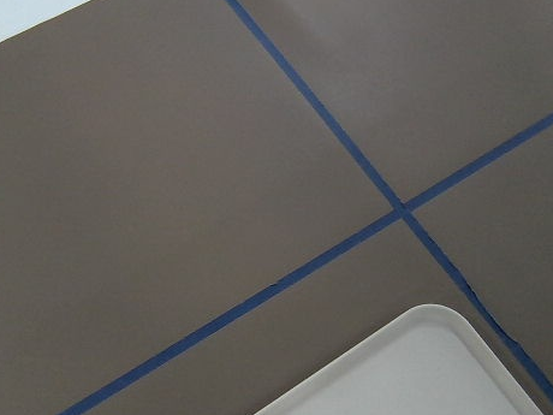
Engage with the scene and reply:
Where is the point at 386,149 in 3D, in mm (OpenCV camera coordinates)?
(104, -54, 531)

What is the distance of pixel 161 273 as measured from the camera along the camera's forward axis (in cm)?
48.5

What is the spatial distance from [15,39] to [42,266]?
27.5cm

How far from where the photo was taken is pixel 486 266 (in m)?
0.475

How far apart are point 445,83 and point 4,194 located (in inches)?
17.33

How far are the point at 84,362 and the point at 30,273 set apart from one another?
9.8 cm

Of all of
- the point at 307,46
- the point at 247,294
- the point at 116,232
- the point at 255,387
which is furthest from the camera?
the point at 307,46

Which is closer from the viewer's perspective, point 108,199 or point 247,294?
point 247,294

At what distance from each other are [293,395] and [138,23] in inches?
16.71

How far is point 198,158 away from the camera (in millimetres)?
536

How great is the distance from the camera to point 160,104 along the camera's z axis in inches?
22.29

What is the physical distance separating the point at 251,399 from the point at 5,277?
9.58 inches

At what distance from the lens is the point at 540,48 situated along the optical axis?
57.7cm

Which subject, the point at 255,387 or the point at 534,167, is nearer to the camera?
the point at 255,387

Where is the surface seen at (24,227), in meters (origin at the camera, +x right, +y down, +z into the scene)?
(-0.230, 0.019, 0.510)

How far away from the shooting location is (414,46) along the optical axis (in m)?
0.585

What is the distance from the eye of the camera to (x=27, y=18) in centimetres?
76.6

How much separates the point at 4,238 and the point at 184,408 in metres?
0.229

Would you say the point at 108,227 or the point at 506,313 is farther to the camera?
the point at 108,227

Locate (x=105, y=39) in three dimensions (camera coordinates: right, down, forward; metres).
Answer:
(-0.184, -0.181, 0.607)

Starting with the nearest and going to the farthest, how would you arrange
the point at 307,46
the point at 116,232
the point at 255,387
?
1. the point at 255,387
2. the point at 116,232
3. the point at 307,46

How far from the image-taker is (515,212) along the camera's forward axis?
1.630ft

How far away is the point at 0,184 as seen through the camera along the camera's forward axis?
53.2 cm
